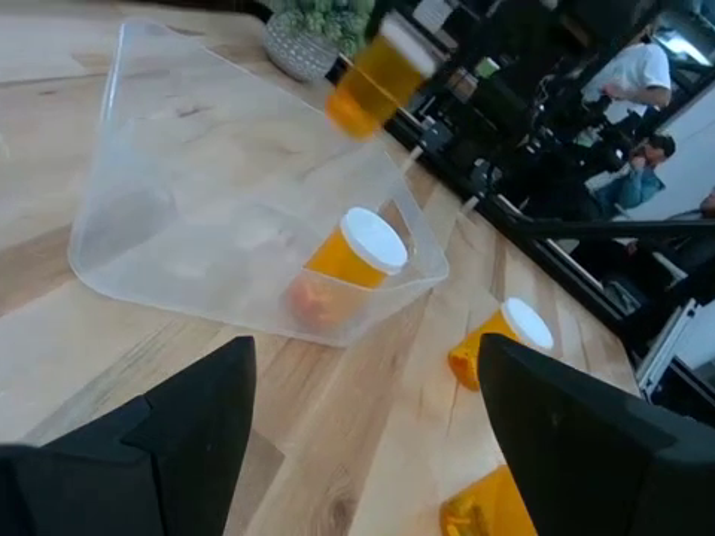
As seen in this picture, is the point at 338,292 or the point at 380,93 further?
the point at 380,93

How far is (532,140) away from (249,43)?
0.387 meters

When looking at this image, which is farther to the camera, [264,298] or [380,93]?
[380,93]

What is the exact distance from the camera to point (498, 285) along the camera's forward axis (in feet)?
1.873

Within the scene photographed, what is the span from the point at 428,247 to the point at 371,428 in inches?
4.44

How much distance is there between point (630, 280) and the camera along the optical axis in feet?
2.514

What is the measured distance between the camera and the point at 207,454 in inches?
2.96

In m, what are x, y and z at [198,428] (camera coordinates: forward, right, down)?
(0.071, -0.024, 0.024)

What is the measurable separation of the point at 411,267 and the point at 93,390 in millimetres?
188

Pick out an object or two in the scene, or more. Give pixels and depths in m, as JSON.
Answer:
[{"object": "orange pill bottle", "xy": [373, 81], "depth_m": 0.292}]

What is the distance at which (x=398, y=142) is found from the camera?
2.345ft

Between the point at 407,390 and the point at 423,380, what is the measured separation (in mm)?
25

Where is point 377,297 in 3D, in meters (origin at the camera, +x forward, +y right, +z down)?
(0.263, 0.010, 0.016)

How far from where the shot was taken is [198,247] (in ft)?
0.703

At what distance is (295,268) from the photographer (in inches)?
9.20

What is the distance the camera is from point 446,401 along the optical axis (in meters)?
0.346

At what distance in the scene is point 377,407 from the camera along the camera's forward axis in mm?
295

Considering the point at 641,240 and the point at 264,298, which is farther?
the point at 641,240
